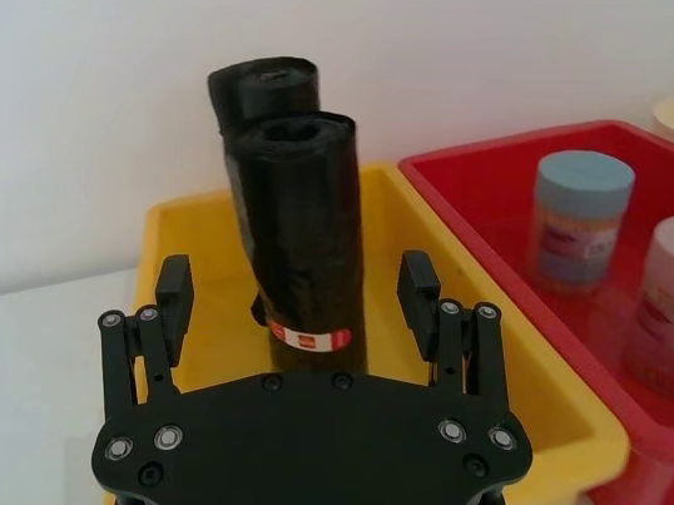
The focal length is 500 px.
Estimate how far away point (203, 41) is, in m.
0.349
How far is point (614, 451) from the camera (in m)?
0.168
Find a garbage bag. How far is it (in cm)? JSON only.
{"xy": [302, 217], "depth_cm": 18.1}
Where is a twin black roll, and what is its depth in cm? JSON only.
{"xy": [268, 90], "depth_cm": 21.3}
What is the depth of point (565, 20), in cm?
37.9
